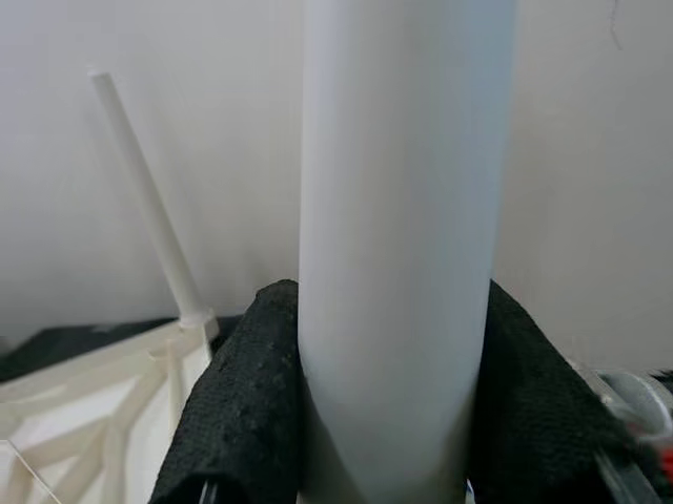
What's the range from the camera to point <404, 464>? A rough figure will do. About 63 mm
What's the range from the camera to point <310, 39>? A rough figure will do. About 62 mm
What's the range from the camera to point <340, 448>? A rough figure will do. About 65 mm
